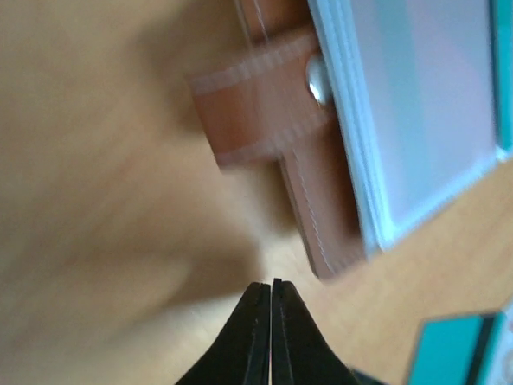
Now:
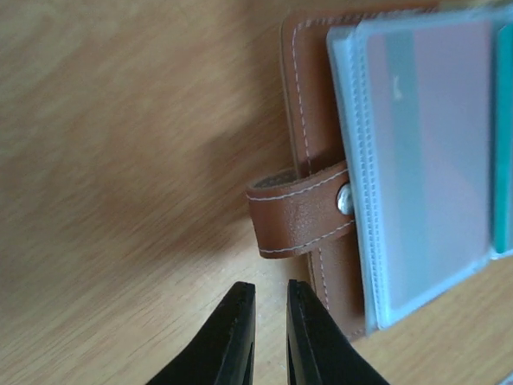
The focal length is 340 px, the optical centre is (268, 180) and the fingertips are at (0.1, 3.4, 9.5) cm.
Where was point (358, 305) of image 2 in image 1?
[352, 224]
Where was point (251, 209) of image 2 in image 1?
[199, 106]
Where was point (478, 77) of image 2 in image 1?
out of view
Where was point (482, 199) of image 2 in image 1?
[484, 79]
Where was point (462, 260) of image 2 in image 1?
[466, 161]
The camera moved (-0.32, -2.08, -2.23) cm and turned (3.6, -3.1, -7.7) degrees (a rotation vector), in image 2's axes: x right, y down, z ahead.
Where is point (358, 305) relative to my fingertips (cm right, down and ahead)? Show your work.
Match in image 1: (352, 224)
Lens distortion: small
Corrected for the turn = (352, 224) rotated by (-3.6, 3.1, 7.7) degrees = (364, 259)
Parallax in y = 259 - 305 = -46 px
Pixels from centre = 259 - 180 = 79 px
Depth = (focal length × move down - pixels from centre × move ahead) / parallax = (340 × (-2.08) - 79 × (-2.23)) / (-46) = (-707.2 - (-176.17)) / (-46) = -531.03 / (-46) = 11.5 cm
Right of the camera = (x - centre x) × depth / focal length = (358 - 268) × 11.5 / 340 = 3.0 cm
Down from the camera = (y - centre y) × depth / focal length = (305 - 180) × 11.5 / 340 = 4.2 cm
Offset = (right, down, depth) - fingertips = (3.0, 4.2, 11.5) - (0.1, 3.4, 9.5) = (2.9, 0.8, 2.0) cm
Between the fingers? maybe
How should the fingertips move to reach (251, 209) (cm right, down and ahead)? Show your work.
Match in image 1: (199, 106)
Lens distortion: small
Corrected for the turn = (199, 106) rotated by (-3.6, 3.1, 7.7) degrees = (227, 121)
Parallax in y = 121 - 209 = -88 px
Pixels from centre = 121 - 180 = -59 px
Depth = (focal length × move down - pixels from centre × move ahead) / parallax = (340 × (-2.08) - (-59) × (-2.23)) / (-88) = (-707.2 - 131.57) / (-88) = -838.77 / (-88) = 9.5 cm
Right of the camera = (x - centre x) × depth / focal length = (251 - 268) × 9.5 / 340 = -0.5 cm
Down from the camera = (y - centre y) × depth / focal length = (209 - 180) × 9.5 / 340 = 0.8 cm
Offset = (right, down, depth) - fingertips = (-0.5, 0.8, 9.5) - (0.1, 3.4, 9.5) = (-0.6, -2.6, 0.0) cm
Between the fingers? no
